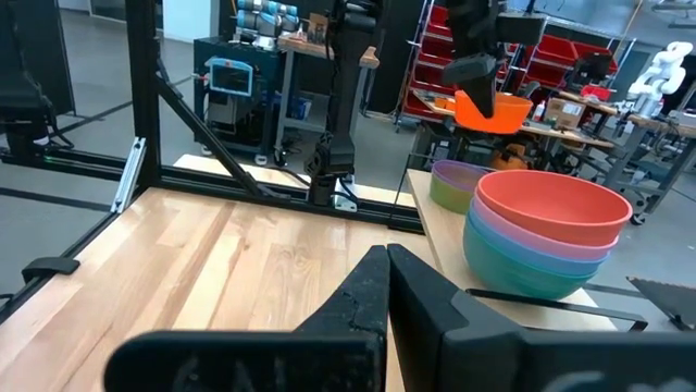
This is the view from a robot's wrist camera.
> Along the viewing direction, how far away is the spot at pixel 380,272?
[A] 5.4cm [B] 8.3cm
B
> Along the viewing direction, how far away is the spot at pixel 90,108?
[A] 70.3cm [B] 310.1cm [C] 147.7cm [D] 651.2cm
B
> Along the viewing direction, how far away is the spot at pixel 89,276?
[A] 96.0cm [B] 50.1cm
B
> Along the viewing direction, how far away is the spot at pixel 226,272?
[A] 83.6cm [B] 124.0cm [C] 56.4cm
C
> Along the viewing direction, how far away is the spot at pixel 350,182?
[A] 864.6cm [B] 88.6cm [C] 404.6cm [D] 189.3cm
B
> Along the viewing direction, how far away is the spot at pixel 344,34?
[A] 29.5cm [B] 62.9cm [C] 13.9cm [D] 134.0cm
B
